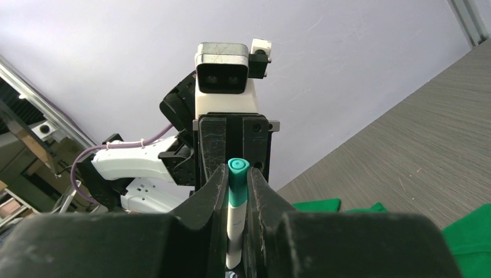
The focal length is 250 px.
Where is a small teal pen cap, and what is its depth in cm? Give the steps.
Location: (239, 164)
Opposite edges: (238, 158), (238, 205)
Size in the image = 205 − 158 = 47 px
Physical size ≈ 2.8 cm
Distance from the camera = focal length × physical size ÷ size in the image = 250 × 2.8 ÷ 47 = 14.9 cm
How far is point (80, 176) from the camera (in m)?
0.46
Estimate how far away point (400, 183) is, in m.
0.46
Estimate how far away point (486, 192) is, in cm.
35.3
